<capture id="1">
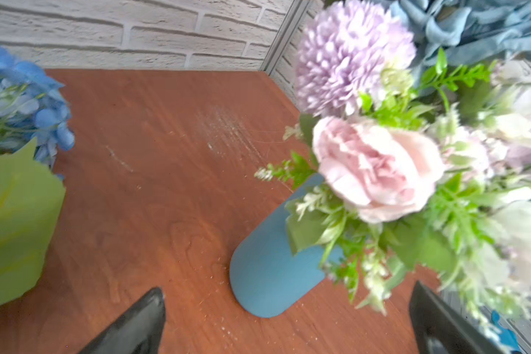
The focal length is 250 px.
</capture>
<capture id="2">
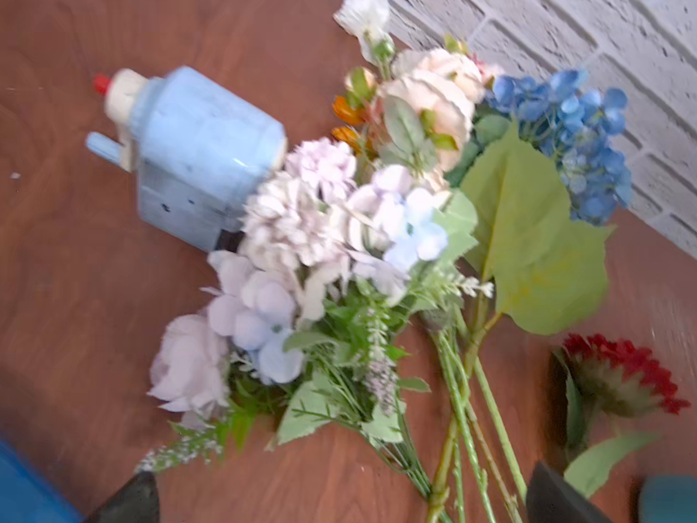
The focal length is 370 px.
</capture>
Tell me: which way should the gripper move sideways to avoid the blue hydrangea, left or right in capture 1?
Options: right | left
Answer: right
